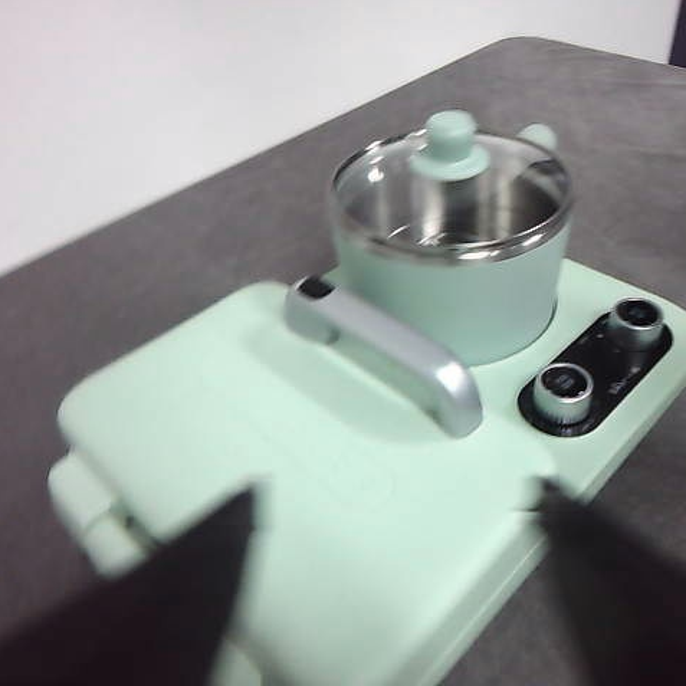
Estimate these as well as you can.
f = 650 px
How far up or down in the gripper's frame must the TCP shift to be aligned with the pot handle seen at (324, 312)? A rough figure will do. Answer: The gripper's vertical error to the pot handle seen at (324, 312), expressed in its own frame, is 4 cm down.
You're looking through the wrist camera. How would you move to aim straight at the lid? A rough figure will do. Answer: 4 cm to the right and 1 cm up.
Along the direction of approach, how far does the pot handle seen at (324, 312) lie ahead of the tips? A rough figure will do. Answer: The pot handle seen at (324, 312) is 25 cm ahead.
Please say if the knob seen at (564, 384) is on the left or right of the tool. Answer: I'm going with right.
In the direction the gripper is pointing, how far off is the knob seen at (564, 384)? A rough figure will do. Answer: Close to 24 cm.
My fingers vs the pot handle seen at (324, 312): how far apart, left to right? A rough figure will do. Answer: About 4 cm to the left.
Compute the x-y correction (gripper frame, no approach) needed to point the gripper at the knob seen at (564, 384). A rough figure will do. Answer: To center the knob seen at (564, 384) on the tool axis, the gripper moves 10 cm to the right and 9 cm down.
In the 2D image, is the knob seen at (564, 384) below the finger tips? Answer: No.
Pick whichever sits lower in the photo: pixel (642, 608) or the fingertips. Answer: Pixel (642, 608) is lower in the photo.
